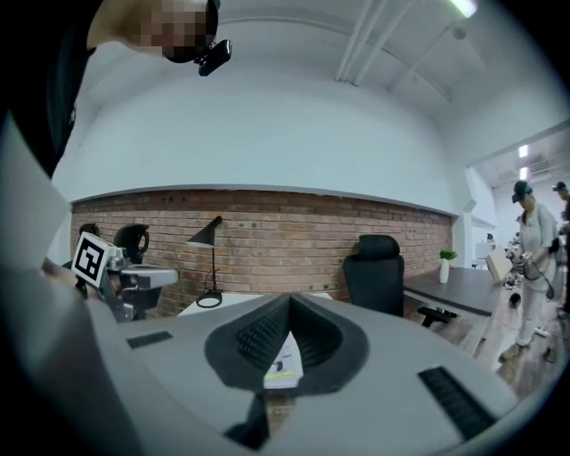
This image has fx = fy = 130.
point (230, 155) z-depth = 74.9 centimetres
depth of point (248, 276) = 83.3 centimetres
point (322, 224) / point (188, 276) distance = 101.8 centimetres
point (255, 229) observed depth = 86.8 centimetres
point (322, 224) distance from lens = 93.2 centimetres
viewer distance to point (364, 154) = 88.6 centimetres
point (188, 276) distance to camera = 77.4 centimetres
